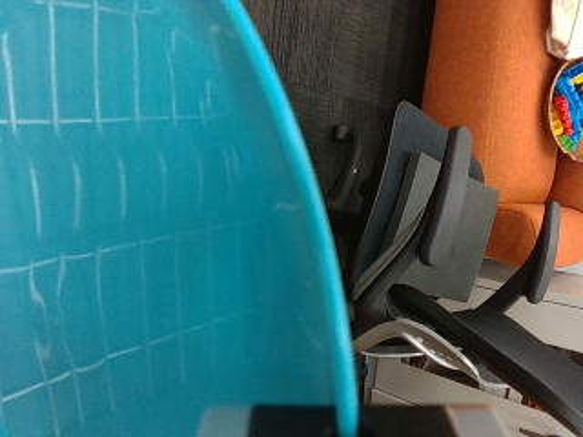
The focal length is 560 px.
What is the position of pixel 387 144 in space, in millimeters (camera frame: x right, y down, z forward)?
(182, -154, 1177)

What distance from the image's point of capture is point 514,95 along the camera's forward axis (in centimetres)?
164.5

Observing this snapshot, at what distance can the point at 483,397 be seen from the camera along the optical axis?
1745 millimetres

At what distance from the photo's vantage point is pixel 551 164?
1909mm

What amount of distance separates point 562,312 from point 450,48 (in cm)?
85.5

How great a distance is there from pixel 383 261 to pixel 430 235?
108 mm

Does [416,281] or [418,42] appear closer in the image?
[416,281]

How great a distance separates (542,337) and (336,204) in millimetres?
759

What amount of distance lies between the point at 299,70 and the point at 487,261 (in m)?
0.875

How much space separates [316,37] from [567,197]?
1.033m

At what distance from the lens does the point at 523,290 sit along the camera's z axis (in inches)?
55.11

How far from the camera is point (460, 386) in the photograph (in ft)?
5.902

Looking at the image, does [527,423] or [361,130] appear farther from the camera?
[361,130]

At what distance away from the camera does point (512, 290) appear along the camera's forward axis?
1.424 m

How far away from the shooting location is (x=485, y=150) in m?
1.630

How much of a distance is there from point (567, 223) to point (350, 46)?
2.921 ft

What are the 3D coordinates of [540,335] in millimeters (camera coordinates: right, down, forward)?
(722, 358, 1695)

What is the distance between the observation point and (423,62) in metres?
2.032

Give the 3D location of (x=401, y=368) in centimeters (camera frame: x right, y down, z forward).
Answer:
(35.2, 52.8, 195.2)

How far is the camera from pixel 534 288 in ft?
4.512

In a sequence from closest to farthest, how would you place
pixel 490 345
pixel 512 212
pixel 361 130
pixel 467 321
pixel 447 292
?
pixel 490 345, pixel 467 321, pixel 447 292, pixel 512 212, pixel 361 130

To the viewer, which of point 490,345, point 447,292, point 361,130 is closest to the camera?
point 490,345

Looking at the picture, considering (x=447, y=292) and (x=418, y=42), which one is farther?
(x=418, y=42)
